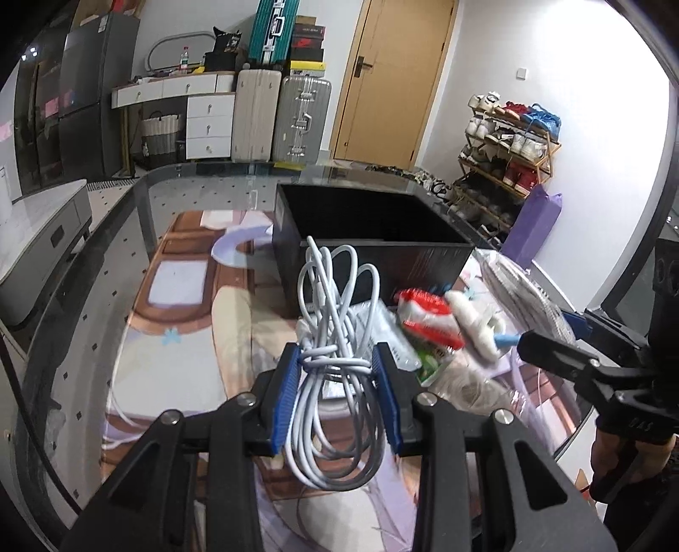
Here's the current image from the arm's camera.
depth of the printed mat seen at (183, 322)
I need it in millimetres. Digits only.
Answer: 185
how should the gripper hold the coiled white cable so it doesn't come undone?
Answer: grip it firmly around the wrapped middle
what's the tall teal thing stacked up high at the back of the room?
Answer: a suitcase
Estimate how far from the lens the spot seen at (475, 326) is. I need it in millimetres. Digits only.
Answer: 224
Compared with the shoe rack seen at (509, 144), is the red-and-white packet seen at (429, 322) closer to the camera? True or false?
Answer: True
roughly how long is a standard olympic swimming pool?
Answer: 50 metres
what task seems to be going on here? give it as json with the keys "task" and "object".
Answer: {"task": "picking up or moving an item at a cluttered table", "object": "bundled white cable"}
